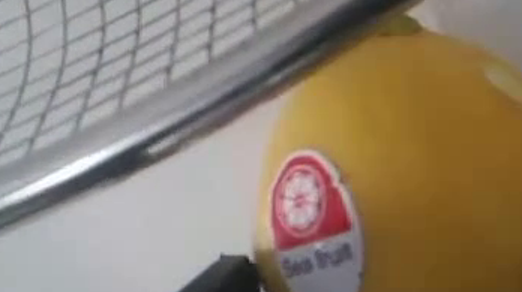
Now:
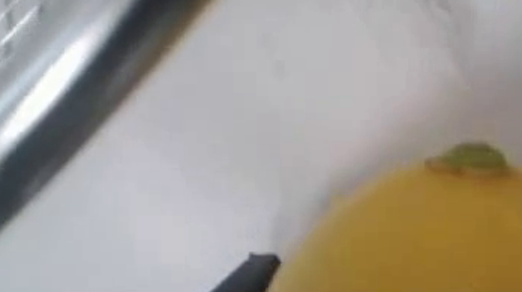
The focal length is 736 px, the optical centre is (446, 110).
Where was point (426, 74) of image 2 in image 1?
hidden
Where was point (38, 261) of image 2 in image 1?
[41, 111]
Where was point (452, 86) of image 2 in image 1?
hidden
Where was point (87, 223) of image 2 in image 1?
[95, 88]
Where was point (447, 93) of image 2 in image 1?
hidden
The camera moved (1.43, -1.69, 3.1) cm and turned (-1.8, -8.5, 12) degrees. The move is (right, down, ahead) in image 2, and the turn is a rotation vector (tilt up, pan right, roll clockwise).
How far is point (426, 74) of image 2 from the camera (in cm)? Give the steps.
In image 1: hidden, so can't triangulate
Depth ≈ 12.3 cm
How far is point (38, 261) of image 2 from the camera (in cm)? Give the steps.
In image 1: (41, 111)
Lens distortion: too large to triangulate
Depth ≈ 13.4 cm
